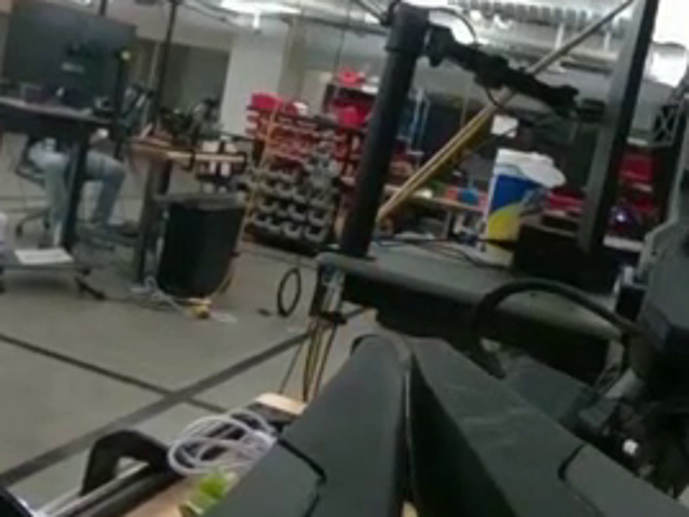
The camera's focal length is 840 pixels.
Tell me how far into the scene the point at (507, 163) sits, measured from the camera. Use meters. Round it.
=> Its depth is about 1.46 meters.
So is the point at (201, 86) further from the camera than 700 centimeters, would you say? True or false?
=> false
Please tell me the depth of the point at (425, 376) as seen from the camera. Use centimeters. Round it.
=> Roughly 9 centimeters from the viewpoint.
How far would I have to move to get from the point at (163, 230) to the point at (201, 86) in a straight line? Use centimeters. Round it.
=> 156 centimeters
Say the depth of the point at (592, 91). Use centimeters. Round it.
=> Estimated at 136 centimeters.
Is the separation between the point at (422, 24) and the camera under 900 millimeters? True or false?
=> false
